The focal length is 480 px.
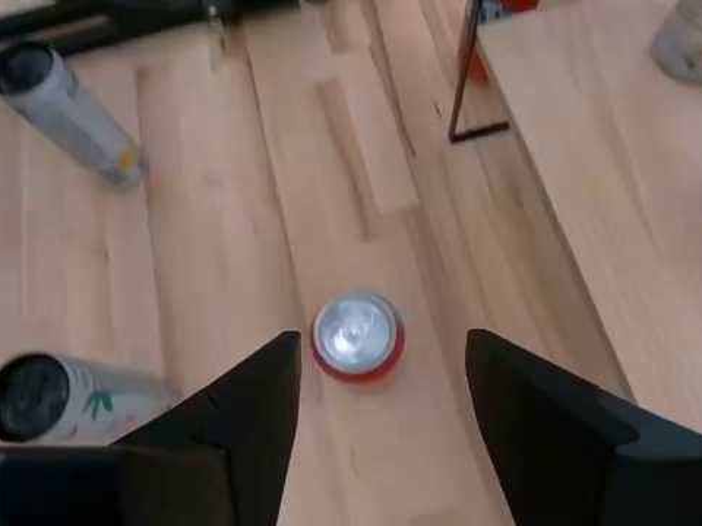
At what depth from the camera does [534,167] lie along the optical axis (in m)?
0.317

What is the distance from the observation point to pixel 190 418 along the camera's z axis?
64mm

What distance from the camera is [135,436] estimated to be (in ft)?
0.198

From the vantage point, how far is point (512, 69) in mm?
341

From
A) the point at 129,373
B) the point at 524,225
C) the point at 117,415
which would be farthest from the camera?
the point at 524,225

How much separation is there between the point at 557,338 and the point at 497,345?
0.363 meters

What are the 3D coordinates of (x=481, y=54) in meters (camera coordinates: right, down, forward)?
(0.098, -0.155, 0.355)

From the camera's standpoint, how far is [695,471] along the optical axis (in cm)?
4.6

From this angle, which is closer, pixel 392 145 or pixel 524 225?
pixel 524 225

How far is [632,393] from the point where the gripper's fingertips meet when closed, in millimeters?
221

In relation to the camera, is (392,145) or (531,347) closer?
(531,347)

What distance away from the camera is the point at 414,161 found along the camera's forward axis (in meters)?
0.488

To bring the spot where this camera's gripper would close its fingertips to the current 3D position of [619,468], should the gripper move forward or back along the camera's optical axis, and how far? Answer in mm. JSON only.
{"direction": "back", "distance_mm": 52}

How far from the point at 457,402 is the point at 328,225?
8.03 inches

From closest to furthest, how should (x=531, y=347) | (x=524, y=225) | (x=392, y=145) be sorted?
(x=531, y=347)
(x=524, y=225)
(x=392, y=145)

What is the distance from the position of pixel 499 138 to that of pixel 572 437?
0.467 metres

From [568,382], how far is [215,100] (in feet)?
1.756

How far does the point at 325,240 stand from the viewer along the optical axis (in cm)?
46.7

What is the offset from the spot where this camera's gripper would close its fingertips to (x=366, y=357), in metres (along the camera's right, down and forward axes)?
(0.001, 0.041, 0.196)

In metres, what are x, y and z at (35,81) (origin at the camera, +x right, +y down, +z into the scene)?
(-0.246, -0.142, 0.365)

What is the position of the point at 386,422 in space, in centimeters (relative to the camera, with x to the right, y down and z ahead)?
(3.1, 13.8, 40.7)

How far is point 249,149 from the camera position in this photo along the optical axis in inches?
20.05

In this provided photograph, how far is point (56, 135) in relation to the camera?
404mm

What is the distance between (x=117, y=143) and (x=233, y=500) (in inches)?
18.62

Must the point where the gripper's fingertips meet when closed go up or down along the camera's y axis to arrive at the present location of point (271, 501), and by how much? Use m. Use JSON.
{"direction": "down", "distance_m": 0.020}

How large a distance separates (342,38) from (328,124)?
11.8 cm
